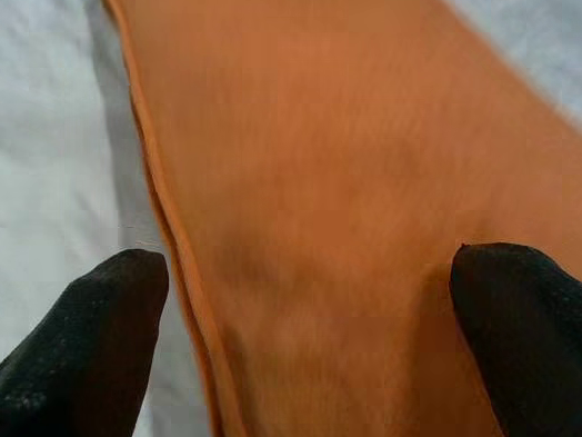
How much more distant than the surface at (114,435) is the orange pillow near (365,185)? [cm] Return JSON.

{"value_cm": 5.1}

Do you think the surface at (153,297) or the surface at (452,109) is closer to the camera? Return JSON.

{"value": "surface at (153,297)"}

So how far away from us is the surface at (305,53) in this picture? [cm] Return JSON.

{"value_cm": 14.8}

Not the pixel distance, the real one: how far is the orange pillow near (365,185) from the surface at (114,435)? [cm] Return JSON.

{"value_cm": 8.2}

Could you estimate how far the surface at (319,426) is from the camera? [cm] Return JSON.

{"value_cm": 10.0}

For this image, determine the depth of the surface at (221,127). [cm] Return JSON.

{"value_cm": 14.5}

